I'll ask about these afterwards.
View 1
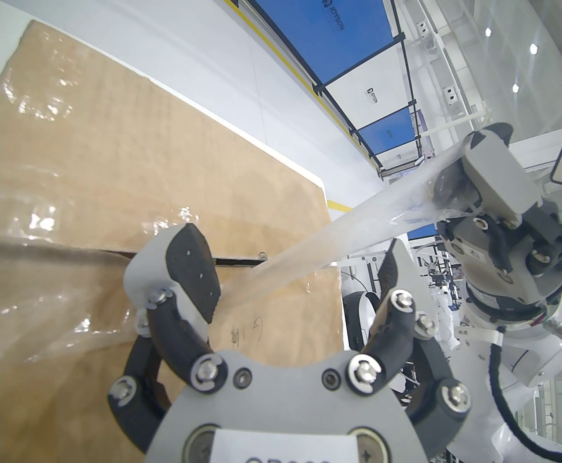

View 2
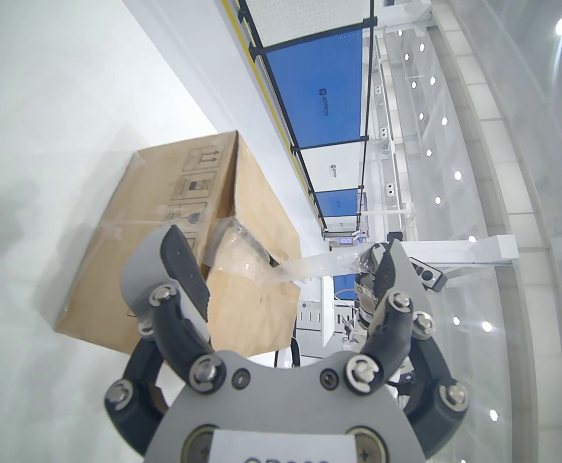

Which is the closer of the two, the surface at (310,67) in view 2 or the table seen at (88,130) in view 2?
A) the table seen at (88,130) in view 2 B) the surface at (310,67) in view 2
A
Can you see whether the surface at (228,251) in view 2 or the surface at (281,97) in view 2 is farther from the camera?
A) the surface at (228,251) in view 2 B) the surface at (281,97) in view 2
B
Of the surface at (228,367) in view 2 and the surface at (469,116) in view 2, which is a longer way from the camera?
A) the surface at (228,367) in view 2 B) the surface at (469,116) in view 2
B
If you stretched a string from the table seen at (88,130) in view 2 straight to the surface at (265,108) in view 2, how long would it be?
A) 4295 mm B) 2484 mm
B
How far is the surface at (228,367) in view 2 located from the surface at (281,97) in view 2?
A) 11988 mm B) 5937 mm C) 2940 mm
C
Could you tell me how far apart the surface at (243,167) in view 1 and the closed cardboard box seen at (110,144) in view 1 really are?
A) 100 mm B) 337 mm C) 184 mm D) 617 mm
A
